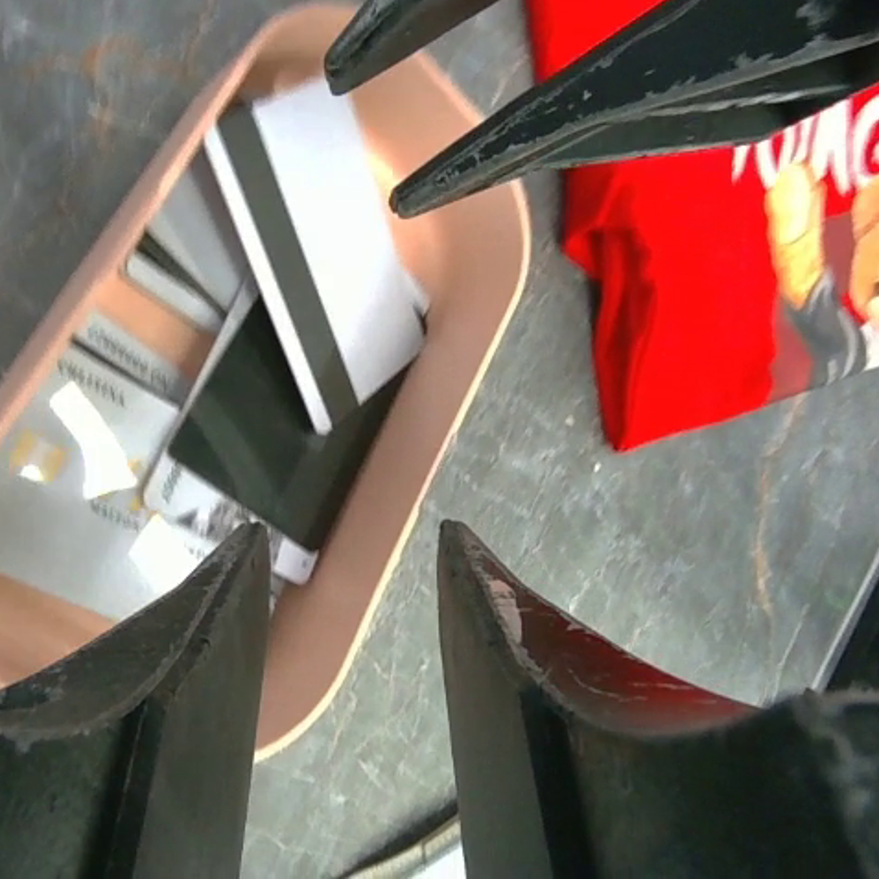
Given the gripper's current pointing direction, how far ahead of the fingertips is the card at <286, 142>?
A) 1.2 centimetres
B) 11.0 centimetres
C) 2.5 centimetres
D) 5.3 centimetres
B

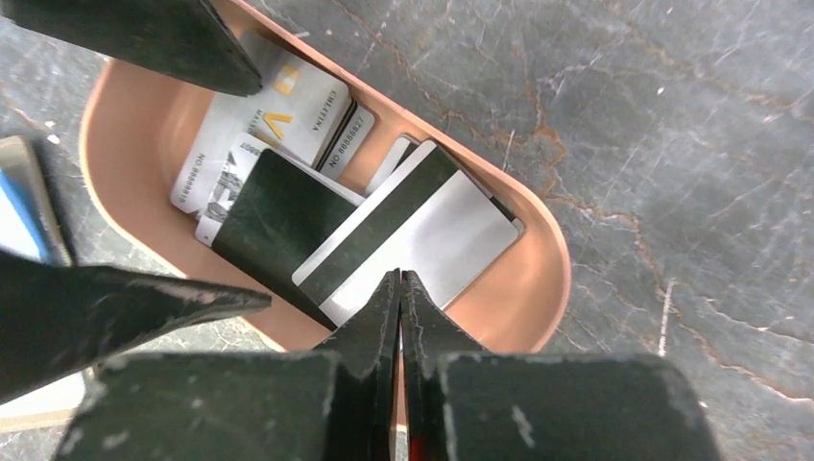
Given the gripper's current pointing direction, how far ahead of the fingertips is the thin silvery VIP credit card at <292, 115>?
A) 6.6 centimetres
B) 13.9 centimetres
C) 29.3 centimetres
A

